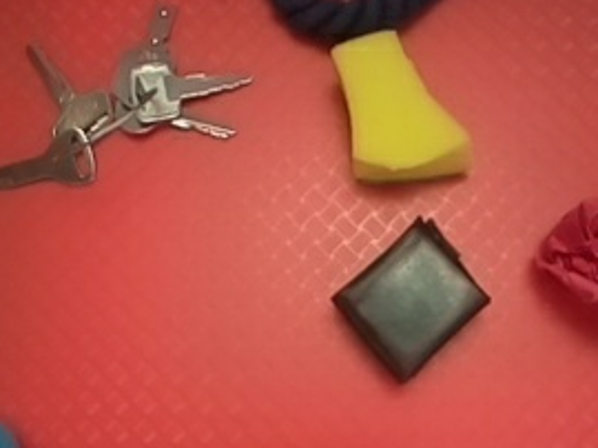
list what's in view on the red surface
bunch of keys, yellow sponge-like block, dark wallet-like square, navy rope-like coil, crumpled dark pink item, bit of something blue

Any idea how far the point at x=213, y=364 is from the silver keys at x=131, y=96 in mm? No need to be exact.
~118 mm.

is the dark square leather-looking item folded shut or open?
folded shut

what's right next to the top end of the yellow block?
A dark navy, rope-like coil is right up against its top end.

